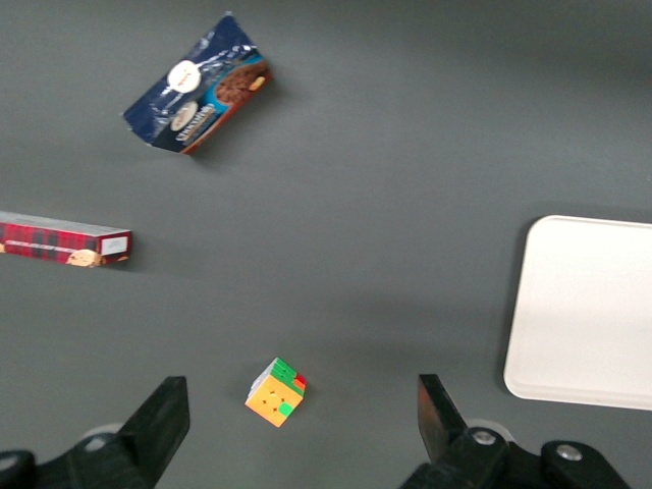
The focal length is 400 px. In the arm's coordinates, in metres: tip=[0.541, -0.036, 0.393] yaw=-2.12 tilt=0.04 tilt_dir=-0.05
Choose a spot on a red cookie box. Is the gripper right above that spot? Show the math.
Red cookie box: at (63, 247)
Going straight down, the gripper lands at: (323, 250)
Error right in the picture ~ -0.309 m
Error up in the picture ~ 0.018 m
Picture right, in the arm's axes = (cos(yaw), sin(yaw)) = (cos(-2.12), sin(-2.12)) = (-0.522, -0.853)
Picture up, in the arm's axes = (-sin(yaw), cos(yaw)) = (0.853, -0.522)
Move = error right * picture right + error up * picture up = -0.309 * (-0.522, -0.853) + 0.018 * (0.853, -0.522) = (0.177, 0.254) m
New position = tip + move = (0.541, -0.036) + (0.177, 0.254) = (0.718, 0.218) m
Distance to move = sqrt(0.177**2 + 0.254**2) = 0.310 m
Lined up (within 0.02 m)? 0.310 >= 0.02, so no
